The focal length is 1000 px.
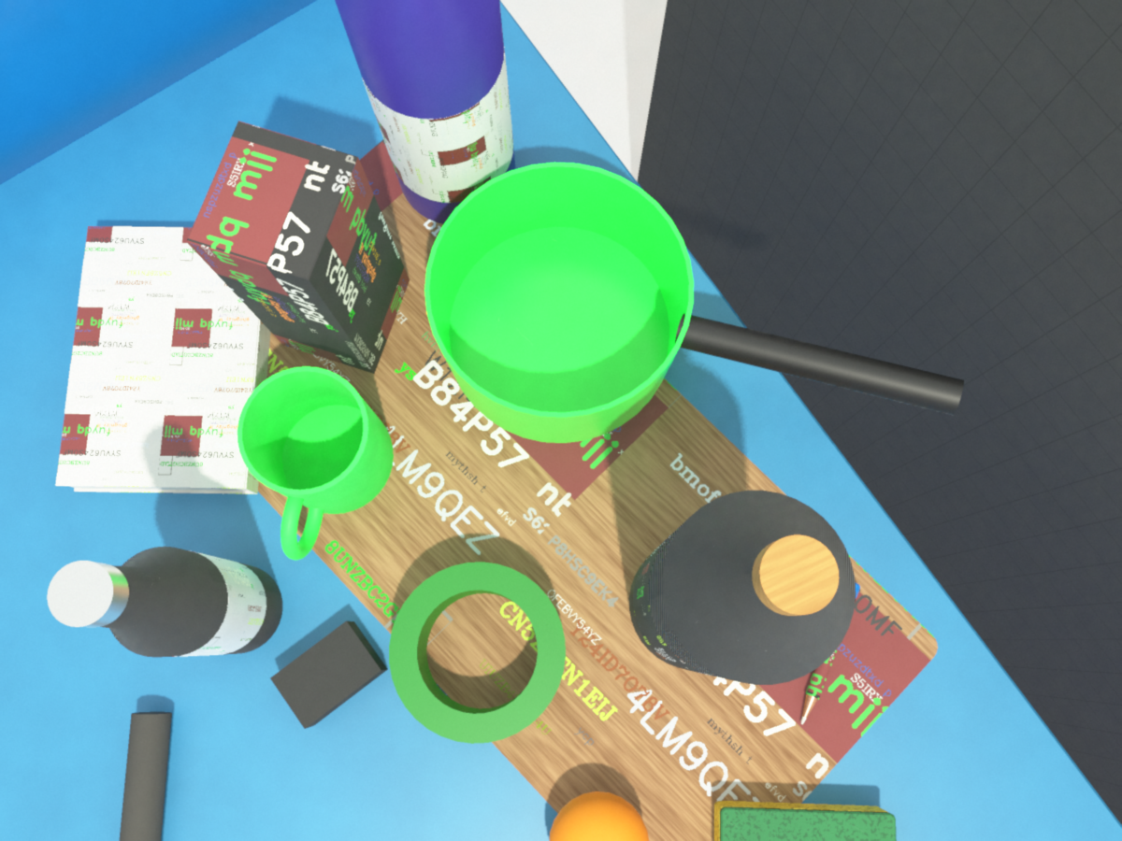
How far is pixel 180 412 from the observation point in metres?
0.68

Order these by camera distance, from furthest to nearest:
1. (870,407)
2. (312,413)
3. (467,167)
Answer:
(870,407), (312,413), (467,167)

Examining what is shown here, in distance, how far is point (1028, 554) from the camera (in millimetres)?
1161

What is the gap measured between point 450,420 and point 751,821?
12.99 inches

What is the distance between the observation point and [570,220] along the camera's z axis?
2.385ft

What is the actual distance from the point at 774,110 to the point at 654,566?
0.72 meters

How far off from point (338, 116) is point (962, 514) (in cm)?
90.6

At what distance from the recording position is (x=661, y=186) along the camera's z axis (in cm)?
151.6

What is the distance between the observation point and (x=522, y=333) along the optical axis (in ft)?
2.36

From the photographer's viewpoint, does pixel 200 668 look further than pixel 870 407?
No

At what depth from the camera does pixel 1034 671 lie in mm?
1346

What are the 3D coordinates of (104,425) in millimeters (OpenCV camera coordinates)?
(-311, 4, 682)

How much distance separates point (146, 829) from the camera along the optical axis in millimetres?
631

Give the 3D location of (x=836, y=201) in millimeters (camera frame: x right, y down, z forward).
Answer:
(296, -236, 1075)

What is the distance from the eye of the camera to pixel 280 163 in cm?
54.4

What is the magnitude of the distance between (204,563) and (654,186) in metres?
1.13

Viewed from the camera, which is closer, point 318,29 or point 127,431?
point 127,431
